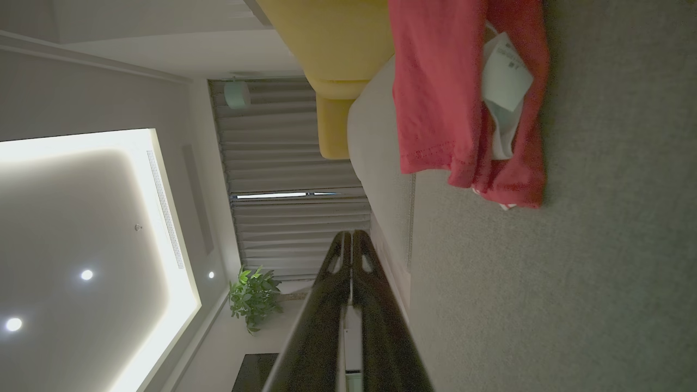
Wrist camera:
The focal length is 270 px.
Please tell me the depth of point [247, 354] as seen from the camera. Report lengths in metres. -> 2.865
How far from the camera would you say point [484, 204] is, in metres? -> 0.200
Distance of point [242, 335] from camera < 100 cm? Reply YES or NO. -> NO.
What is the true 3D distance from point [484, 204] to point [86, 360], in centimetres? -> 306.8
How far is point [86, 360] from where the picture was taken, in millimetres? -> 2021
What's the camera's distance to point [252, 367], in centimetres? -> 271.5
